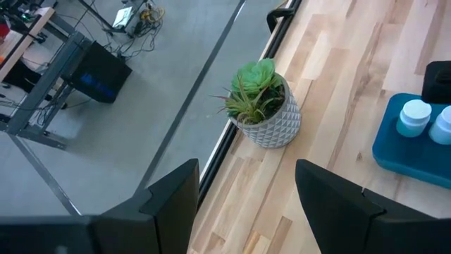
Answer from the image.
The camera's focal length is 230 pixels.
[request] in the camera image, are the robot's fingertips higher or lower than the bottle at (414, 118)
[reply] Lower
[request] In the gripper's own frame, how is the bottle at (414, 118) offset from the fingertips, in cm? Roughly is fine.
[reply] Right 29 cm, down 5 cm, forward 25 cm
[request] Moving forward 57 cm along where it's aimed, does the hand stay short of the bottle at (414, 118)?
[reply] No
